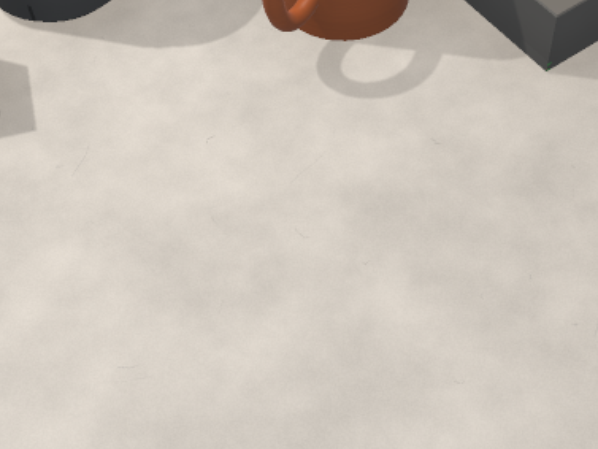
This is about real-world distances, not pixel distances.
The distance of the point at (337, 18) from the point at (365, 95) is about 4cm.
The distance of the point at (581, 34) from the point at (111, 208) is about 24cm.
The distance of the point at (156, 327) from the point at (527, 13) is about 23cm.
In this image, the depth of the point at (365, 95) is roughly 51cm.
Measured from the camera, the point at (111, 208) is 48cm away.
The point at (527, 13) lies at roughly 50cm from the camera.
